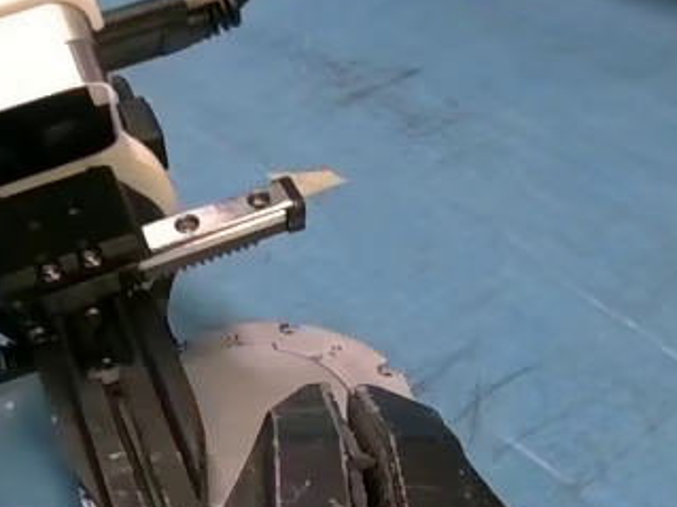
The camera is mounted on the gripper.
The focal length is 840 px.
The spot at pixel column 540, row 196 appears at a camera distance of 14.7 inches.
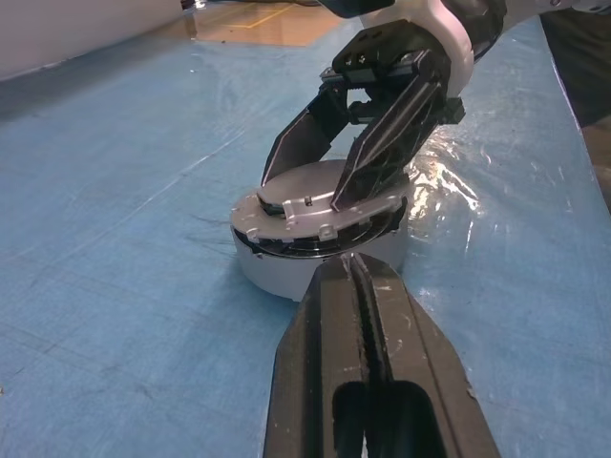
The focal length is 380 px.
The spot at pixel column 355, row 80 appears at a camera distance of 7.9 inches.
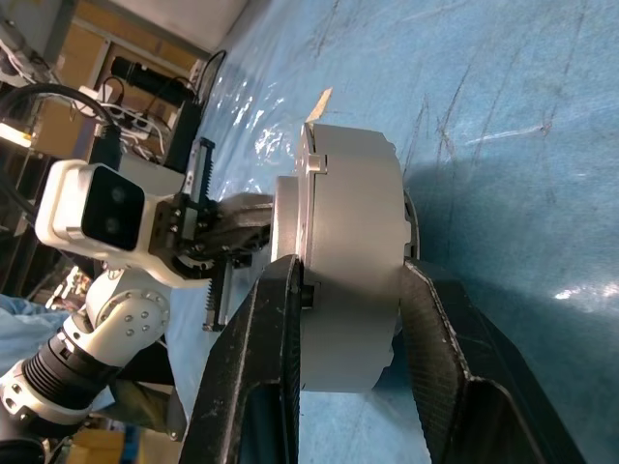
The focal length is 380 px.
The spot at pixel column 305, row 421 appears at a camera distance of 7.1 inches.
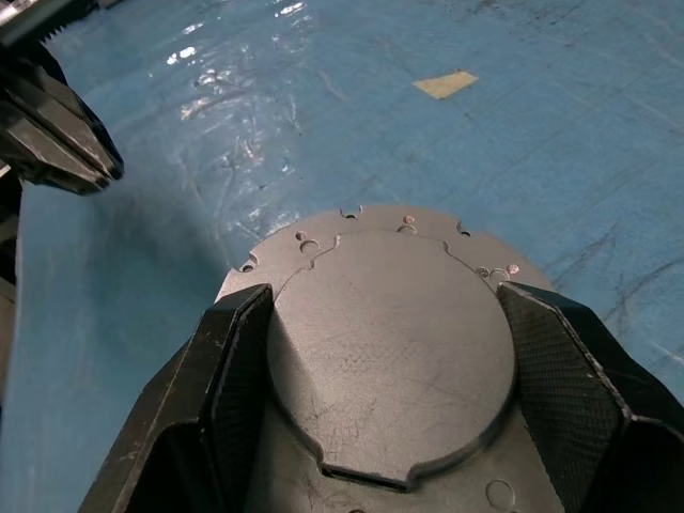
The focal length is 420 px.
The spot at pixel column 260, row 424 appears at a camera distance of 3.3 inches.
